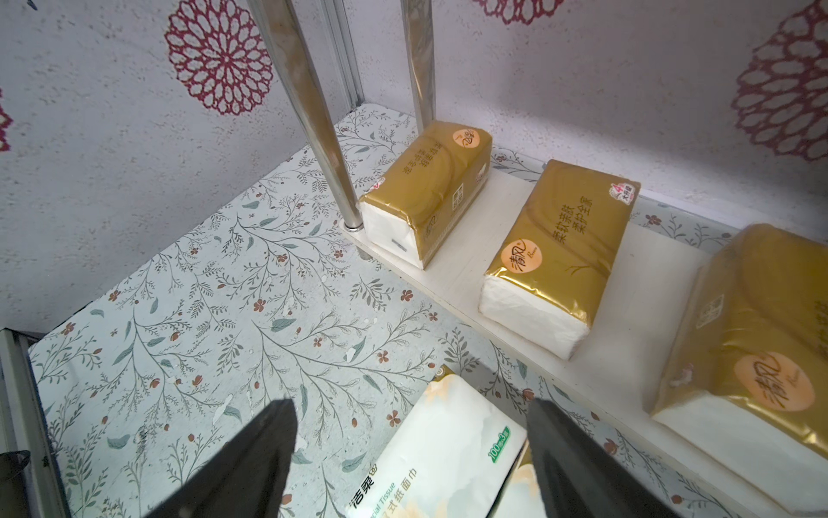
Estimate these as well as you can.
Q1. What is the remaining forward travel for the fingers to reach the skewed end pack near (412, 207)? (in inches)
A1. 8.3

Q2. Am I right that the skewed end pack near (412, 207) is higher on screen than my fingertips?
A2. yes

